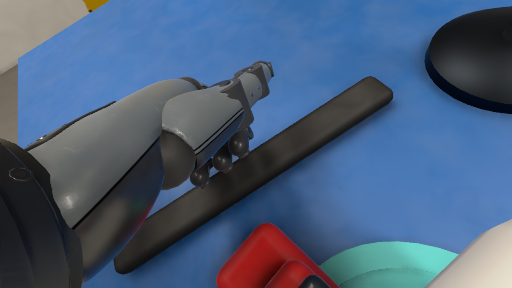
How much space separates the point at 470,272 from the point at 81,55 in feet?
1.870

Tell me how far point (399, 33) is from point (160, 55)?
1.083 feet

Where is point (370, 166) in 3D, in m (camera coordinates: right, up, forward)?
(0.100, -0.020, 0.199)

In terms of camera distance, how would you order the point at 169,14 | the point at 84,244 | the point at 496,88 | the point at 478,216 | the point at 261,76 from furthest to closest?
the point at 169,14
the point at 496,88
the point at 478,216
the point at 261,76
the point at 84,244

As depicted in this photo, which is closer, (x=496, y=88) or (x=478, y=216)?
(x=478, y=216)

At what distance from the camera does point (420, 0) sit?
10.78 inches

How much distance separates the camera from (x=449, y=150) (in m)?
0.188

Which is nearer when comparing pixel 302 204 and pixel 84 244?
pixel 84 244

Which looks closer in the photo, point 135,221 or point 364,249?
point 135,221

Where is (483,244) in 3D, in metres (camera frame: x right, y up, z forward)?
(0.087, -0.038, 0.087)

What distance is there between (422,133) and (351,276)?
0.445ft

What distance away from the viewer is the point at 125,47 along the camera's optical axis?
0.398m

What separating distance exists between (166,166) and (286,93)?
0.202 metres

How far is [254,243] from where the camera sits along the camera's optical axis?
167 millimetres

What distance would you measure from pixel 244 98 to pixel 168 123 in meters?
0.044

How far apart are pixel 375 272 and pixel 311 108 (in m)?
0.154

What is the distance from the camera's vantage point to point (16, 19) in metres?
2.106

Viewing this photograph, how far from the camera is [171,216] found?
0.672 feet

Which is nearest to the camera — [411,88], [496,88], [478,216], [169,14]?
[478,216]

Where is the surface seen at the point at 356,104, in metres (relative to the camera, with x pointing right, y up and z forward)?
(0.093, 0.036, 0.210)

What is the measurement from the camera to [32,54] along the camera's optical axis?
0.482 metres

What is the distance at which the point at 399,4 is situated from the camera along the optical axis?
280mm

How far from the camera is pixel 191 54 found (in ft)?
1.115
